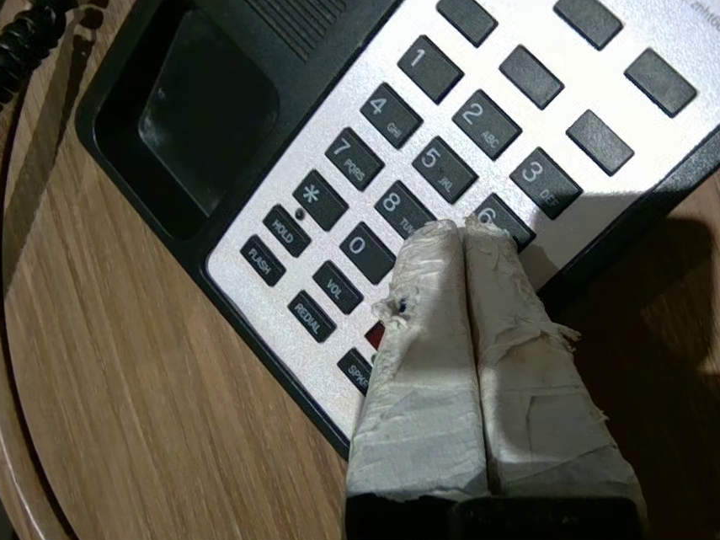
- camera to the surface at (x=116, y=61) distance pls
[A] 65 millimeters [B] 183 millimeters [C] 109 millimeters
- [B] 183 millimeters
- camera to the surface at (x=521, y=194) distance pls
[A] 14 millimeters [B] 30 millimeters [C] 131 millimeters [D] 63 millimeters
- [C] 131 millimeters
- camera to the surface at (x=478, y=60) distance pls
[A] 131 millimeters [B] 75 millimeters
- [A] 131 millimeters
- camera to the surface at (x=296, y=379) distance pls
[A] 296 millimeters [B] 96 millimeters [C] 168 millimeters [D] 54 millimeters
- [C] 168 millimeters
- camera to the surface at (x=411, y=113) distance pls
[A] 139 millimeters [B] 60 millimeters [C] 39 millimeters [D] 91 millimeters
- [A] 139 millimeters
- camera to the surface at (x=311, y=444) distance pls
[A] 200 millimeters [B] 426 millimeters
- [A] 200 millimeters
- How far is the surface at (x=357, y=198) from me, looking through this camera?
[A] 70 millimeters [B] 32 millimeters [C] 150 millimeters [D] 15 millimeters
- [C] 150 millimeters
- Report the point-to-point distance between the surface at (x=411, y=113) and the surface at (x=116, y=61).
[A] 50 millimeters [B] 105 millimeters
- [B] 105 millimeters
